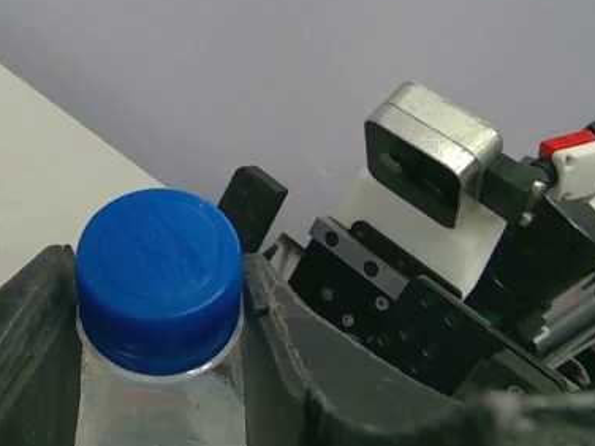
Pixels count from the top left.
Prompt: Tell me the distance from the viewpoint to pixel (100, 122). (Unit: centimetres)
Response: 81.2

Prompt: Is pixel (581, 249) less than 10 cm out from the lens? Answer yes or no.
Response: no

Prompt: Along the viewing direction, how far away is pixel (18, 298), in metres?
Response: 0.105

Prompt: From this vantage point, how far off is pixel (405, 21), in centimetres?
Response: 72.2

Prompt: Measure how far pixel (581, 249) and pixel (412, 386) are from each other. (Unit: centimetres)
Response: 23.6

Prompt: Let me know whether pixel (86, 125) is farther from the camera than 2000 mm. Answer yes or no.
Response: no

